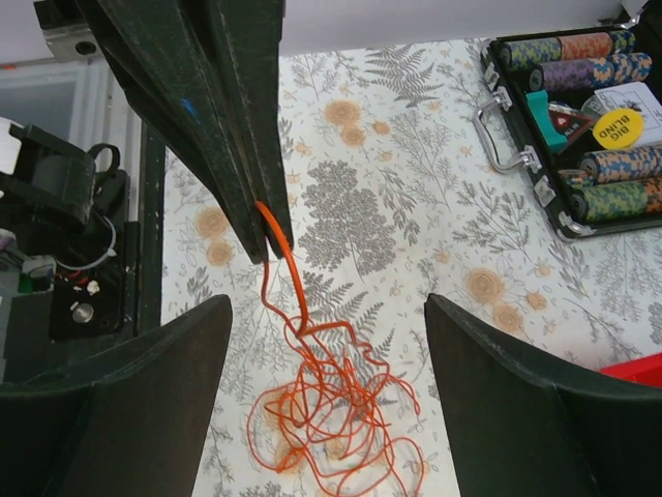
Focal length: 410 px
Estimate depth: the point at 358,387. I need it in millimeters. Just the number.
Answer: 382
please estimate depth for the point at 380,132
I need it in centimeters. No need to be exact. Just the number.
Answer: 52
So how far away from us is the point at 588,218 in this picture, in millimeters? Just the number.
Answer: 425
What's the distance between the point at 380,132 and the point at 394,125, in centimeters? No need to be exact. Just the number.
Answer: 2
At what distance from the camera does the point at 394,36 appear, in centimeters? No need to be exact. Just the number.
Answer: 64
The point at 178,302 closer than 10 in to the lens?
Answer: Nope.
